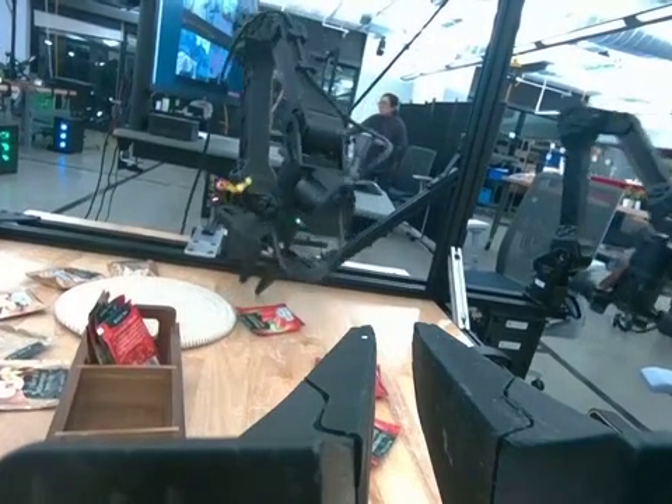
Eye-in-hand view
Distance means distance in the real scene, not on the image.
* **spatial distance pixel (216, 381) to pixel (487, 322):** 56.5 cm
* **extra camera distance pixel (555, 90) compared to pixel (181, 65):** 349.7 cm
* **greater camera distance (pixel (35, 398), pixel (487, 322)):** Pixel (487, 322)
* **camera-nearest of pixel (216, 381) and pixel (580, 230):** Pixel (216, 381)
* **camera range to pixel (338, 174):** 59.3 cm
